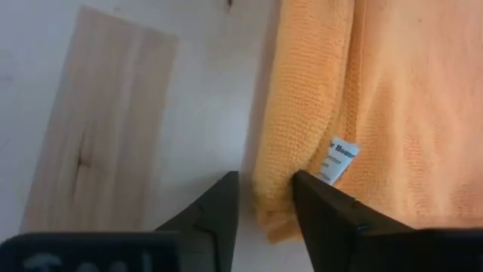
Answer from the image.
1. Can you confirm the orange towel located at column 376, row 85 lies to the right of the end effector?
Yes
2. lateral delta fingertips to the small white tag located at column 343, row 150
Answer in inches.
Right 1.3 in
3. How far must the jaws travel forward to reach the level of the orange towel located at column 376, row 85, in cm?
2.1 cm
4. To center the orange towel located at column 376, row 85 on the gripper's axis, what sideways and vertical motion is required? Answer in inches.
Right 2.1 in; up 1.5 in
